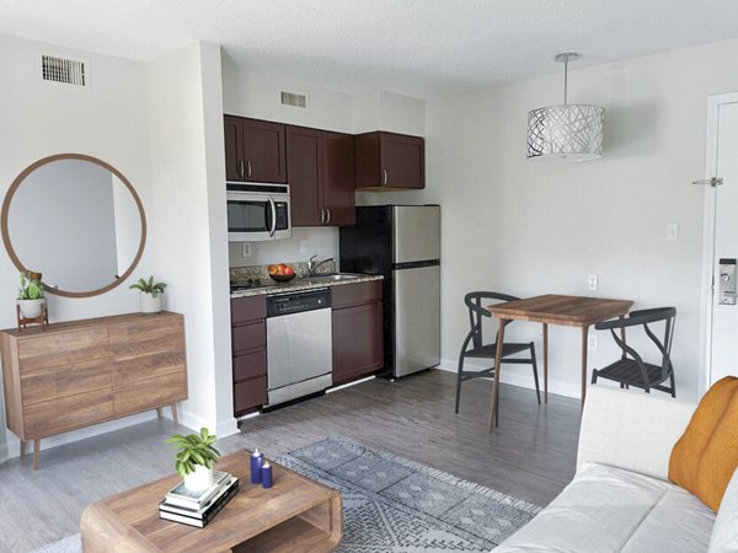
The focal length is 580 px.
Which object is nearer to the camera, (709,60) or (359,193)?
(709,60)

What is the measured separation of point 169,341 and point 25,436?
0.96 m

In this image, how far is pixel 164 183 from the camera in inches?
155

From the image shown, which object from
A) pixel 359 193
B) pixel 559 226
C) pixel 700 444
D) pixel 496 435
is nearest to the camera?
pixel 700 444

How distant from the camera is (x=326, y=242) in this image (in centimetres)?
515

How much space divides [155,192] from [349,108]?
1.84m

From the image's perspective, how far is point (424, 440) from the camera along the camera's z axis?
359cm

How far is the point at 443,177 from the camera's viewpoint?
16.9ft

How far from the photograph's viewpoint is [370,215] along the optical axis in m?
4.88

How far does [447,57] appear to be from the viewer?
12.8 feet

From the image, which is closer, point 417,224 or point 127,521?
point 127,521

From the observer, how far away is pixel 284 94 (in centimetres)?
443

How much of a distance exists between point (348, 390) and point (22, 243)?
2.53m

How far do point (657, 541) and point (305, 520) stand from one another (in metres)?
1.28

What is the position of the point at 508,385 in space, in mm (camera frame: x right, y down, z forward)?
(1156, 901, 4785)

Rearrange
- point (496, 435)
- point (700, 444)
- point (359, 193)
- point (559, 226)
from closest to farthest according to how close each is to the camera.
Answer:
point (700, 444), point (496, 435), point (559, 226), point (359, 193)

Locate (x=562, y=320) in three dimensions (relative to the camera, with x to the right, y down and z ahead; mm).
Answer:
(1145, 258, 3414)

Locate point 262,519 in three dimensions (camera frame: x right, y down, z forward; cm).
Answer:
(-36, 82, 195)

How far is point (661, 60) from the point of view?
3891mm

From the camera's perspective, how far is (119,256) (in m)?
3.90

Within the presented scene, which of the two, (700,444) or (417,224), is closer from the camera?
(700,444)

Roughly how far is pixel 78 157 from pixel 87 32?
2.55ft

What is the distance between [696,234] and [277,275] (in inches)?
116
